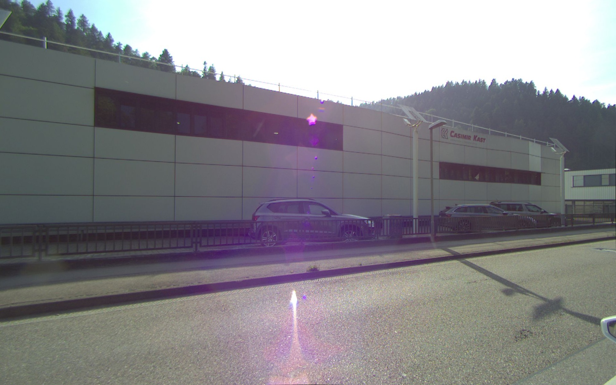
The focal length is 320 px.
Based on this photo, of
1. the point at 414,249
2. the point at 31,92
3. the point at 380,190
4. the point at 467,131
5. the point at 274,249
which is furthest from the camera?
the point at 467,131

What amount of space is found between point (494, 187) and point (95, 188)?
28.0 m

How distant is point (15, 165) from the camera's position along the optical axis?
11.4 m

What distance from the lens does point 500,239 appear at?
10.7 metres

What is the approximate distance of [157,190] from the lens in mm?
13745

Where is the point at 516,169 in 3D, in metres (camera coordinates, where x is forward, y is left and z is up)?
(29.20, -19.05, 2.21)

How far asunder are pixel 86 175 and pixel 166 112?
4032 mm

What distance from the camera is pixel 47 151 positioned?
11.9 m

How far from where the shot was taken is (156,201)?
13.7 metres

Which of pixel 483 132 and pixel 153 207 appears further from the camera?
pixel 483 132

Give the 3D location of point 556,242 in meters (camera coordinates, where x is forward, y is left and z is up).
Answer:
(10.70, -8.35, -1.55)

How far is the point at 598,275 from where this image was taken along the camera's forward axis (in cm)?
616

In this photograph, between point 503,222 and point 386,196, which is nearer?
point 503,222

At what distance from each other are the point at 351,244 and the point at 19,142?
12.4 metres

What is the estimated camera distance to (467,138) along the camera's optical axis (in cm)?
2519

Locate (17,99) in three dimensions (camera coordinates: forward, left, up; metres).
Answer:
(11.42, 10.59, 3.30)

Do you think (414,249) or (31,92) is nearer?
(414,249)

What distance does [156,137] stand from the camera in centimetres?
1373

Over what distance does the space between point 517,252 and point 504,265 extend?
2347 mm

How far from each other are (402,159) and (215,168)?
1256 cm

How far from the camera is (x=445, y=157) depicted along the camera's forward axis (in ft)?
77.9

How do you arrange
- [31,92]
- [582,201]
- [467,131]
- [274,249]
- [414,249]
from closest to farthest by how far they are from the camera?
[274,249] → [414,249] → [31,92] → [467,131] → [582,201]

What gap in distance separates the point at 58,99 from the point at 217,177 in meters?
6.53
